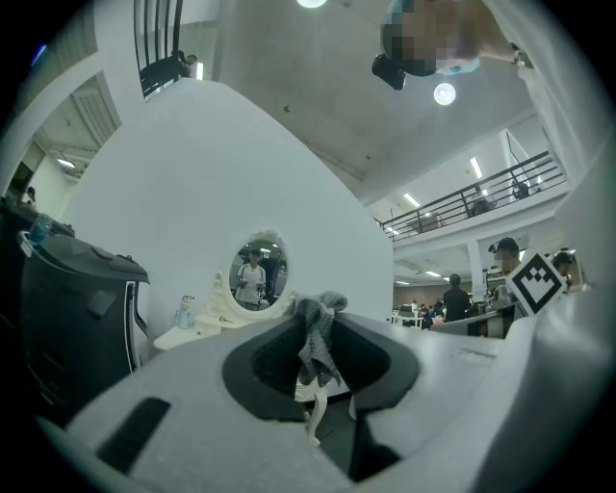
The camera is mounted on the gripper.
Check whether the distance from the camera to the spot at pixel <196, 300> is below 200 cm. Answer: Yes.
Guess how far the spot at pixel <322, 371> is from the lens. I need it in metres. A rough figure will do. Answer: 0.09 m.
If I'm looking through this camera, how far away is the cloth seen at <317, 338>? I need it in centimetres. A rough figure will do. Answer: 10 cm.
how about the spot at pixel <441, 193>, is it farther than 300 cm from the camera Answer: Yes.
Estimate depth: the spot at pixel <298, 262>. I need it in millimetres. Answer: 1246 mm.
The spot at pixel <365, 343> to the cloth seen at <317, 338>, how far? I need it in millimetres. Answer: 40 mm.
